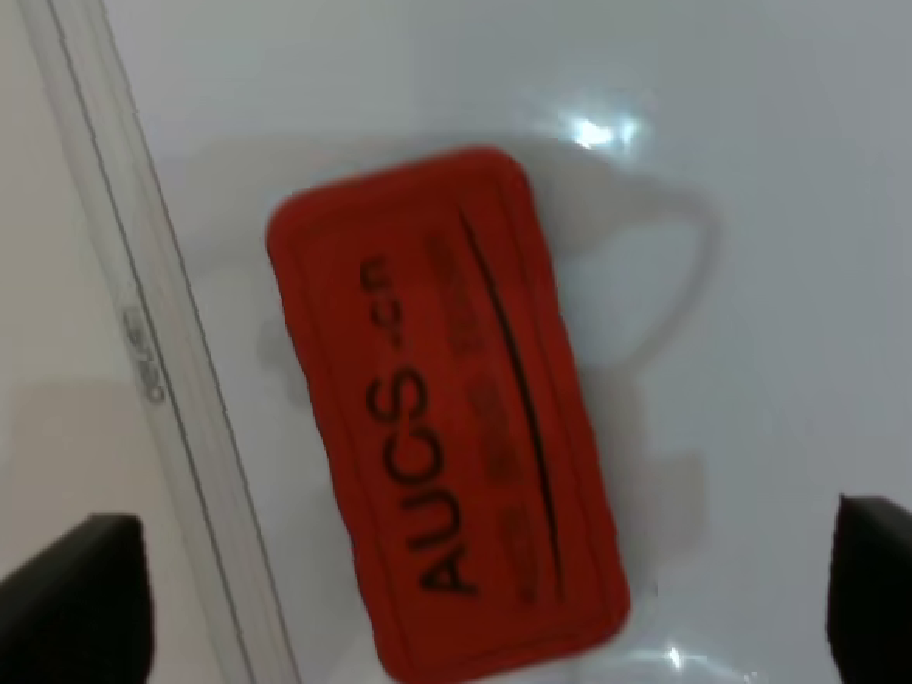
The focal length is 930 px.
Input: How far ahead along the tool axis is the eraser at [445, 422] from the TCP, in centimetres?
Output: 7.4 centimetres
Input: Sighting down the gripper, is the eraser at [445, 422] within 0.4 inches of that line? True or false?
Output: false
